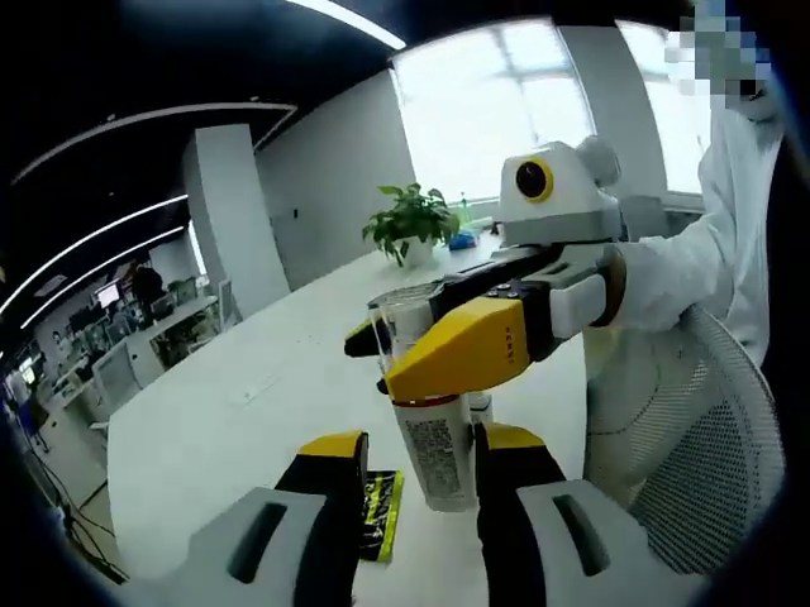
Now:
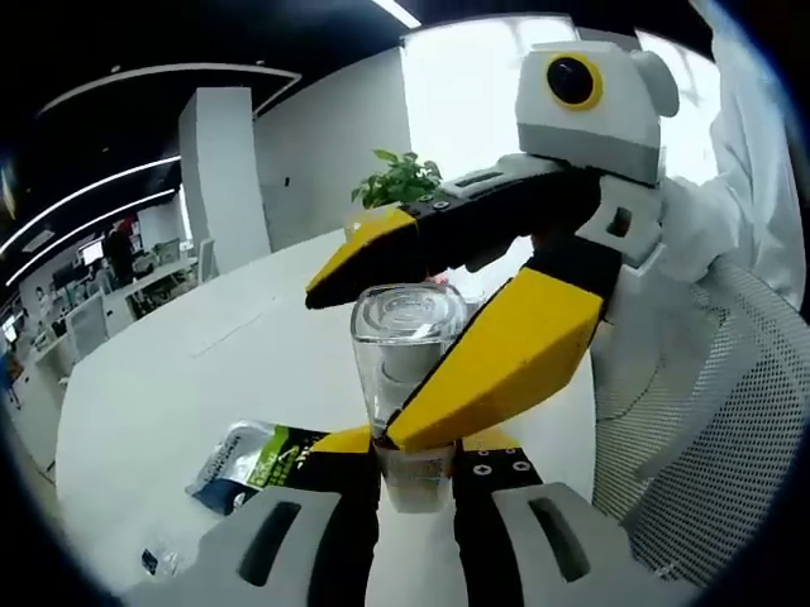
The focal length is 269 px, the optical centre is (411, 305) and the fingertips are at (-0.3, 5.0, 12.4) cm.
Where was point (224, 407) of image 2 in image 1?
[273, 453]
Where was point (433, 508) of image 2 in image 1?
[461, 507]
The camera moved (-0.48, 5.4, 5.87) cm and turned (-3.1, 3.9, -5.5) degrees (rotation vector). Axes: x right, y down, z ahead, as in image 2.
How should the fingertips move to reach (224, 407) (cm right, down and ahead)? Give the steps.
Same point in image 1: (273, 453)
Lens distortion: too large to triangulate
Depth ≈ 25.2 cm
Right of the camera ≈ -22.7 cm
Down from the camera ≈ 12.5 cm
From the fingertips = (right, down, depth) - fingertips = (-22.7, 12.5, 25.2) - (-0.3, 5.0, 12.4) = (-22.4, 7.5, 12.8) cm
Between the fingers? no
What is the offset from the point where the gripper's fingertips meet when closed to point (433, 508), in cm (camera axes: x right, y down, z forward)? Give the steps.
Same point in image 1: (461, 507)
Lens distortion: too large to triangulate
Depth ≈ 10.4 cm
Right of the camera ≈ 1.1 cm
Down from the camera ≈ 10.0 cm
From the fingertips = (right, down, depth) - fingertips = (1.1, 10.0, 10.4) - (-0.3, 5.0, 12.4) = (1.4, 5.0, -2.0) cm
Between the fingers? no
